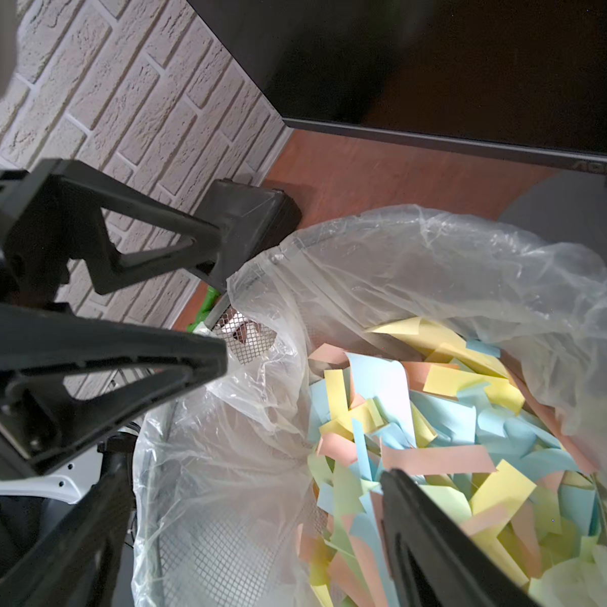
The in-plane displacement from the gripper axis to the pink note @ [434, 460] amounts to 0.114 meters right and 0.096 meters down.
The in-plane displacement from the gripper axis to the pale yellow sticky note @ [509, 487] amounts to 0.146 meters right and 0.092 meters down.
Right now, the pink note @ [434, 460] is 0.174 meters from the gripper tips.
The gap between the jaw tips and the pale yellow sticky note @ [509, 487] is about 0.186 meters.
